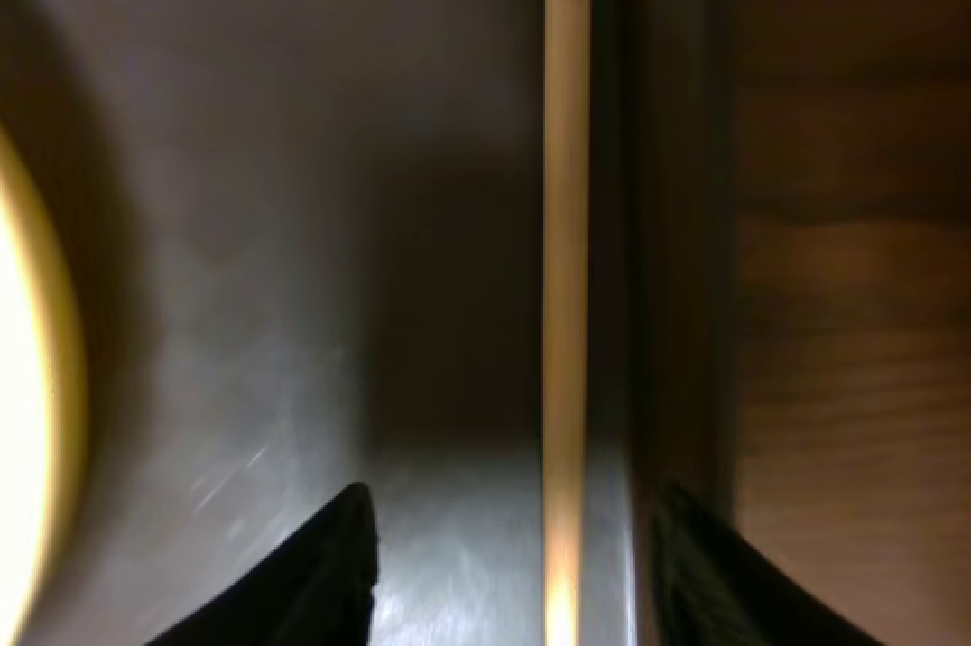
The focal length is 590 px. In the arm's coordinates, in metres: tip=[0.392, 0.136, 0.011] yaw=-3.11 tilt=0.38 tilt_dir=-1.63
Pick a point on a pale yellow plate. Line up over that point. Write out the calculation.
Pale yellow plate: pixel (8, 390)
Where the gripper would land: (497, 493)
Error right in the picture ≈ -0.087 m
Error up in the picture ≈ 0.021 m
Picture right, in the arm's axes = (cos(yaw), sin(yaw)) = (cos(-3.11), sin(-3.11)) = (-1.000, -0.032)
Picture up, in the arm's axes = (-sin(yaw), cos(yaw)) = (0.032, -1.000)
Move = error right * picture right + error up * picture up = -0.087 * (-1.000, -0.032) + 0.021 * (0.032, -1.000) = (0.088, -0.018) m
Goal = tip + move = (0.392, 0.136) + (0.088, -0.018) = (0.480, 0.118) m
Distance to move = sqrt(0.088^2 + (-0.018)^2) = 0.090 m
Already lined up (within 0.02 m)? 0.090 >= 0.02, so no
